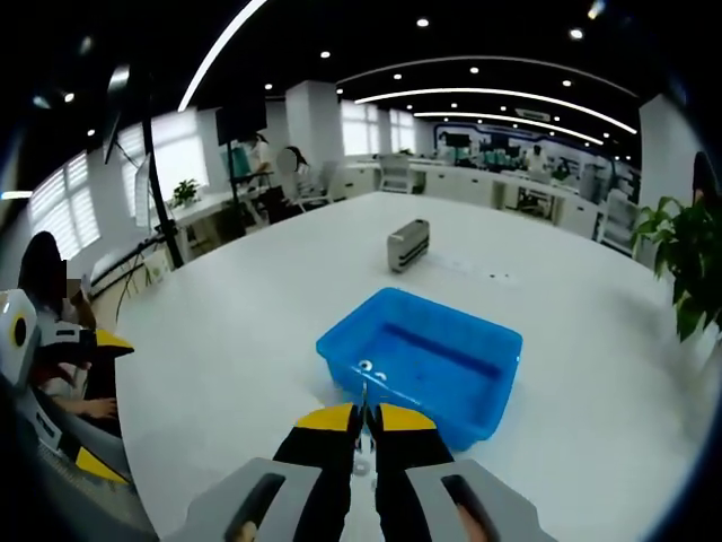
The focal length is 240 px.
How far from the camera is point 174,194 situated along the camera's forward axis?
2.138m

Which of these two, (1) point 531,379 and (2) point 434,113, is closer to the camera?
(1) point 531,379

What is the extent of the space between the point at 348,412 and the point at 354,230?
1.866 feet

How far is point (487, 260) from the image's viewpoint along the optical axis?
1.449 ft

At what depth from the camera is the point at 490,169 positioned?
13.717 feet

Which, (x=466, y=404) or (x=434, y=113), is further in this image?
(x=434, y=113)

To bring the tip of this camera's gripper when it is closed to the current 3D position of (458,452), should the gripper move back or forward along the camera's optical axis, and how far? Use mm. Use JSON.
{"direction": "forward", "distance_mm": 31}

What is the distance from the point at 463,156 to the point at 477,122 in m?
1.348

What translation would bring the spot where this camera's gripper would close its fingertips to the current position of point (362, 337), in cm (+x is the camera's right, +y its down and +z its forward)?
(-0.5, -0.8, 13.7)

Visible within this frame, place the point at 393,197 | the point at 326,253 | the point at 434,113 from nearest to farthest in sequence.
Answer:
the point at 326,253, the point at 393,197, the point at 434,113

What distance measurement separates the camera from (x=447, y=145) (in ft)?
14.818

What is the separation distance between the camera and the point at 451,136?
4347 millimetres

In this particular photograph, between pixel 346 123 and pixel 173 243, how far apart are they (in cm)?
541.8

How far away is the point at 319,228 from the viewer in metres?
0.662

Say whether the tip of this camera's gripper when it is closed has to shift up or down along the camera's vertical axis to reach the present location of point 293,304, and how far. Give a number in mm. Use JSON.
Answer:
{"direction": "up", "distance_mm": 38}

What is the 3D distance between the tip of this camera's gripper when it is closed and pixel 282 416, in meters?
0.126

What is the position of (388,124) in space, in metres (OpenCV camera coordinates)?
(0.664, -4.389, 5.267)

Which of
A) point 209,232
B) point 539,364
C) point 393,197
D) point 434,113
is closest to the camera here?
point 539,364

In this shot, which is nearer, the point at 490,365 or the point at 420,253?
the point at 490,365

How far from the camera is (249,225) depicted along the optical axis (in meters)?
2.110

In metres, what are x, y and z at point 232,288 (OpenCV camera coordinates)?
(-0.251, -0.001, 0.409)

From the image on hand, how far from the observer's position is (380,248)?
0.507 meters

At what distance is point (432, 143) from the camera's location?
5.579 metres

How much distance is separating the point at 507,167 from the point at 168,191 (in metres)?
6.576

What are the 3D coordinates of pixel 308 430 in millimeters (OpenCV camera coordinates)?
(-20, 51, 73)

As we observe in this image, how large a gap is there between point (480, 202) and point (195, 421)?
269.2cm

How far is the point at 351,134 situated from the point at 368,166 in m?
2.677
